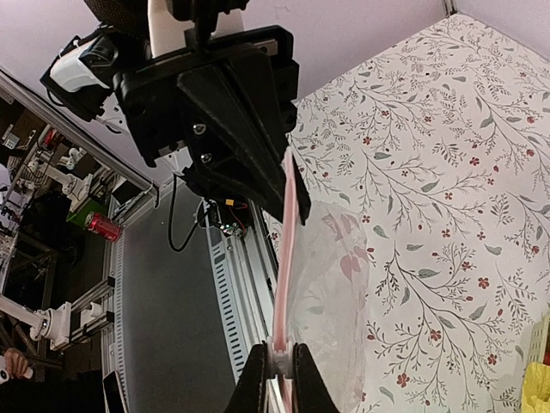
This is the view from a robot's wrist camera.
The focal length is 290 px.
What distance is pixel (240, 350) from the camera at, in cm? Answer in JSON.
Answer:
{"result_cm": 45.8}
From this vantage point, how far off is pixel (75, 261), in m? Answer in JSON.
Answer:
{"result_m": 2.741}
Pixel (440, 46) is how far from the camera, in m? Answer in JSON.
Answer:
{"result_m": 0.547}
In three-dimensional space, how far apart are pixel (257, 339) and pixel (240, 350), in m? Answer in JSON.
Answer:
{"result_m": 0.040}
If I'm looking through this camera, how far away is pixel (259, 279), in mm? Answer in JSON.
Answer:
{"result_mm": 510}
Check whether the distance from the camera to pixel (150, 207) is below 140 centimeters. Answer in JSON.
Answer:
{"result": true}
